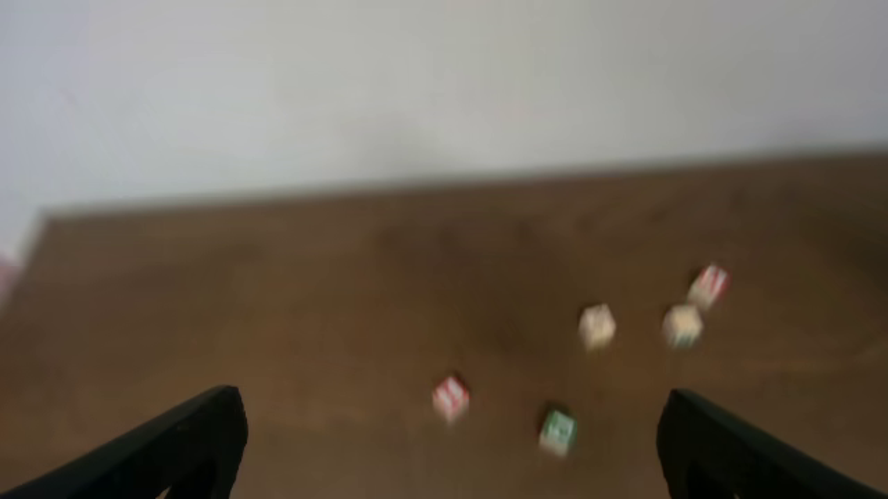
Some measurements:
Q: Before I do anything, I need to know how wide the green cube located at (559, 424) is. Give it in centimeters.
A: Close to 3.5 cm.
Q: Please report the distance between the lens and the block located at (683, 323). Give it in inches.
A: Estimated at 21.2 in.
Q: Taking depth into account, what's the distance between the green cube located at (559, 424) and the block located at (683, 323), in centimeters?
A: Close to 20.0 cm.
